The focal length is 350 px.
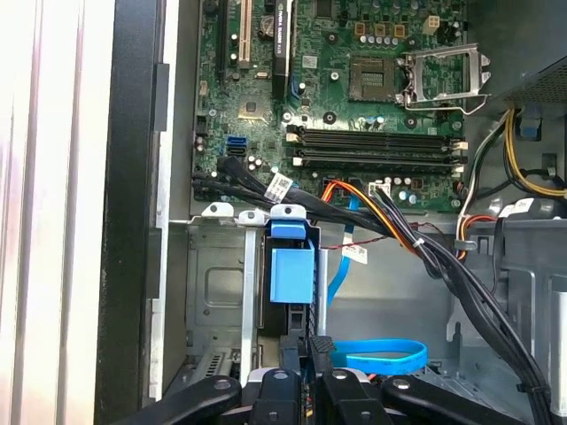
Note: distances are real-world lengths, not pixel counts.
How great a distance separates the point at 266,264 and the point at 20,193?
0.914ft

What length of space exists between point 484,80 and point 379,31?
0.10m

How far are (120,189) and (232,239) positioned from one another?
0.18 m

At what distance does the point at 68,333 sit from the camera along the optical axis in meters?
0.32

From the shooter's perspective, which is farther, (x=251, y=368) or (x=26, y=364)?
(x=26, y=364)

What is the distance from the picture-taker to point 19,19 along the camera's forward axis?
32.9 centimetres

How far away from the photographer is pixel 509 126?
306 millimetres

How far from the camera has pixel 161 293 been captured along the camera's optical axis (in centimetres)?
15.9

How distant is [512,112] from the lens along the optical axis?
0.31m

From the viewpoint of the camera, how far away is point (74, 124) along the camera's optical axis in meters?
0.33

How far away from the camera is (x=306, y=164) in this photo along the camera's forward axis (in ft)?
0.99

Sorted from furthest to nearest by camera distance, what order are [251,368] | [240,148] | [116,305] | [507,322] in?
[240,148]
[507,322]
[251,368]
[116,305]

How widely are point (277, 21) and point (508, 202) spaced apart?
26.1 centimetres

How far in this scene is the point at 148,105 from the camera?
15.4 cm

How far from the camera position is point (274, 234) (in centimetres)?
17.0

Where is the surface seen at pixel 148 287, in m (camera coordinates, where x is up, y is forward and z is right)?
(-0.031, 0.156, -0.059)

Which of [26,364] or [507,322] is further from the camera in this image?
[26,364]

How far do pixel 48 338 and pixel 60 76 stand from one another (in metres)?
0.24

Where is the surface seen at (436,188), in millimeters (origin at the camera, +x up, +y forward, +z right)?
(27, 320, 141)

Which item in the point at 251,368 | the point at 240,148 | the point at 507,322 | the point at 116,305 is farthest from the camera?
the point at 240,148

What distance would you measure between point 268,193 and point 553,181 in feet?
0.92

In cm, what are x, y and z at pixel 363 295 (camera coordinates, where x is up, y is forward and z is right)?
(-7.3, 33.2, 7.7)

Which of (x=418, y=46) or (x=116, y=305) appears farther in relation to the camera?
(x=418, y=46)
